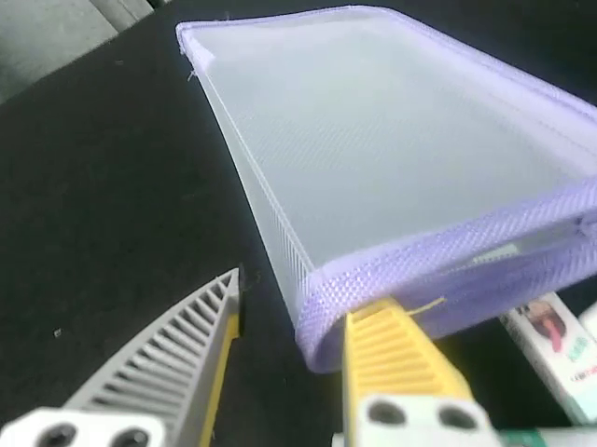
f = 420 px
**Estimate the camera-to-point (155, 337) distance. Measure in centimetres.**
About 9.6 centimeters.

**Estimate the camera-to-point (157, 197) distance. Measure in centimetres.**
About 27.4 centimeters.

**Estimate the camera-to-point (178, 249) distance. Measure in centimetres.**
About 24.1 centimeters.

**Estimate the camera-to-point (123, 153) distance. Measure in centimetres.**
About 31.6 centimeters.

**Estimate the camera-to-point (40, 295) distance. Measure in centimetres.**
About 25.1 centimeters.

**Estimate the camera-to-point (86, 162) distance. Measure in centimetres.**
About 32.2 centimeters.

